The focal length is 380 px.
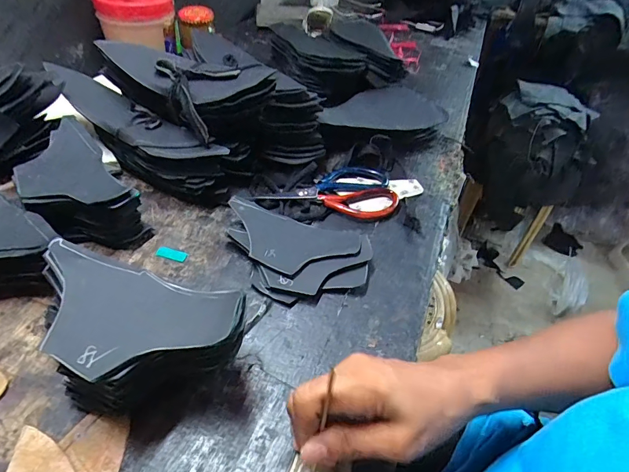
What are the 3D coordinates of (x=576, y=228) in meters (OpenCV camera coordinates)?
(1.131, -0.031, 1.655)

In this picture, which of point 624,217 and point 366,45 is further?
point 624,217

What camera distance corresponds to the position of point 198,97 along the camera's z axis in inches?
17.32

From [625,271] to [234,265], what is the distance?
1.736 metres

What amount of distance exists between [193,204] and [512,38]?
1.521m

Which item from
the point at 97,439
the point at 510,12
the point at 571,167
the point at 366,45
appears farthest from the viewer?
the point at 510,12

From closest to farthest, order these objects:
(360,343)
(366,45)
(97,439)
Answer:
1. (97,439)
2. (360,343)
3. (366,45)

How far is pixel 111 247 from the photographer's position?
0.409m

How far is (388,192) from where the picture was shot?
1.659 feet

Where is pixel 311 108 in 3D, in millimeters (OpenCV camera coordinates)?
(-3, -170, 513)

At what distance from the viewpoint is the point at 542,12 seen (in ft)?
4.383

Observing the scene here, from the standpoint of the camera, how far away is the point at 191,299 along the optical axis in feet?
0.900

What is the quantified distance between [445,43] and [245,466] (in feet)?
3.535

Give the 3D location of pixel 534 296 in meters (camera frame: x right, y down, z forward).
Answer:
(0.817, 0.223, 1.422)

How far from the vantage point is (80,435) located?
0.274 m

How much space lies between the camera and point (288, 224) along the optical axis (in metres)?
0.439

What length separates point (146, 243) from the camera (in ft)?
1.378

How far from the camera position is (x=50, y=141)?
1.396ft

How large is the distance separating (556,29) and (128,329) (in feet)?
4.911

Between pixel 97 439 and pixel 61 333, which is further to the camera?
pixel 97 439

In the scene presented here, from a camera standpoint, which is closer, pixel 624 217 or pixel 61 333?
pixel 61 333

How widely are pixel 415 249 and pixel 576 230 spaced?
1575 millimetres

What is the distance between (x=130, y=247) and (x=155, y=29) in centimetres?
41.4
